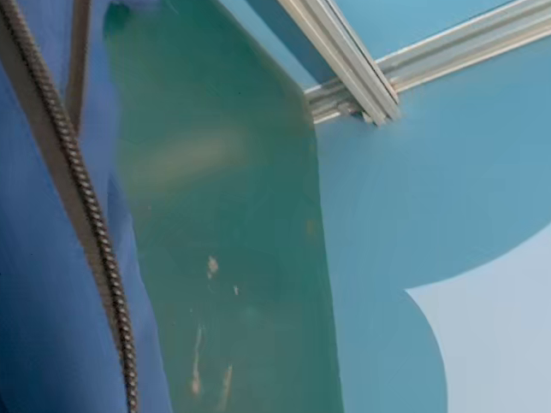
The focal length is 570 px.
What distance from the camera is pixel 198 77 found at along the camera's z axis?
55.0 centimetres

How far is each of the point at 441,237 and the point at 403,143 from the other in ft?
0.40

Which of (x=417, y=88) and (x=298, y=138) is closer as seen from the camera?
(x=298, y=138)

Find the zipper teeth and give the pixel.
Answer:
(99, 221)

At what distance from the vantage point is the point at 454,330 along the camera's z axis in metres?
0.74

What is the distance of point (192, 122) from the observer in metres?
0.52

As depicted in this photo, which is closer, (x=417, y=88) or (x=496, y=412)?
(x=496, y=412)

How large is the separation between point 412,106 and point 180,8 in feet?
1.21

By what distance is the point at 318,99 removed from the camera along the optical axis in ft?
2.71

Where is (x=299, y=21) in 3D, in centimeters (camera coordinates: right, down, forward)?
(1.4, -16.9, 64.0)

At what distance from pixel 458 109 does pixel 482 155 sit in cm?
6.1

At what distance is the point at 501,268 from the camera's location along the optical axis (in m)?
0.74

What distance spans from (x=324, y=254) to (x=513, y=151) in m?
0.22

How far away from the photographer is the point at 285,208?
2.218ft

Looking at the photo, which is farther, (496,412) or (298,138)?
(298,138)

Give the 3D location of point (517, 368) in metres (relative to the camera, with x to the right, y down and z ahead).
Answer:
(0.244, 0.168, 0.709)

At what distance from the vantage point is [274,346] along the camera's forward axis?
0.57 m

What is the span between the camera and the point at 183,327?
0.43m
